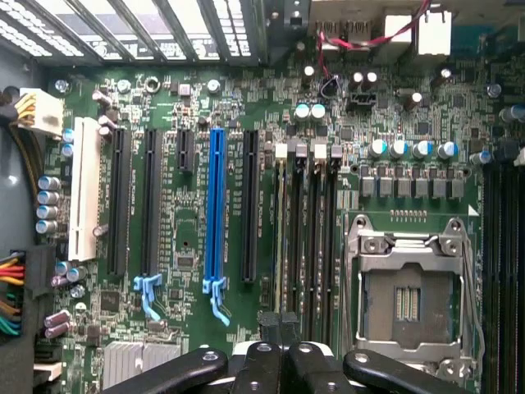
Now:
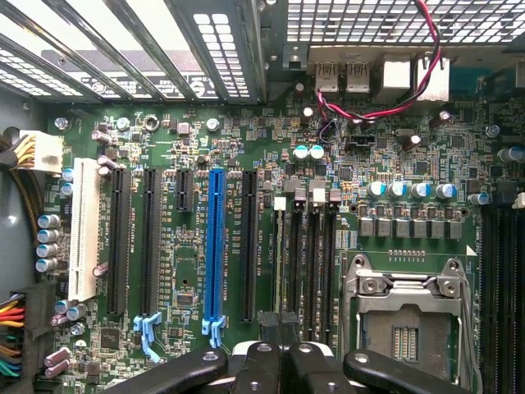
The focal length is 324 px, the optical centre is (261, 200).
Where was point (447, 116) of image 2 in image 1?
[448, 74]
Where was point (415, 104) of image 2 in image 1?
[416, 60]
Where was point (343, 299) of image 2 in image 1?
[344, 259]
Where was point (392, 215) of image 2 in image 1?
[394, 175]
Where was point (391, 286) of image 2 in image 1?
[393, 245]
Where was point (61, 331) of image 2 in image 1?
[61, 294]
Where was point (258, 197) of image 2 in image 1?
[259, 158]
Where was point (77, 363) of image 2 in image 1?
[77, 326]
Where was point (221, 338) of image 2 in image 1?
[221, 299]
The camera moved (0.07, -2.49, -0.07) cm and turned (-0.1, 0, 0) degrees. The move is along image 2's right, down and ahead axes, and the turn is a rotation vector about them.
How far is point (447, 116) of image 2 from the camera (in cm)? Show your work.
Match in image 1: (448, 74)
Lens distortion: small
Without the rotation = (448, 74) rotated by (0.1, 0, 0) degrees = (448, 73)
Shift in y = 73 − 116 = -43 px
Pixels from centre = 73 − 200 = -127 px
Depth = (focal length × move down − pixels from centre × move ahead) / shift = (324 × (-2.49) − (-127) × (-0.07)) / (-43) = (-806.76 − 8.89) / (-43) = -815.65 / (-43) = 19.0 cm
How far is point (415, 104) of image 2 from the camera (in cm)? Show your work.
Match in image 1: (416, 60)
Lens distortion: small
Without the rotation = (416, 60) rotated by (0.1, 0, 0) degrees = (416, 59)
Shift in y = 59 − 104 = -45 px
Pixels from centre = 59 − 200 = -141 px
Depth = (focal length × move down − pixels from centre × move ahead) / shift = (324 × (-2.49) − (-141) × (-0.07)) / (-45) = (-806.76 − 9.87) / (-45) = -816.63 / (-45) = 18.1 cm
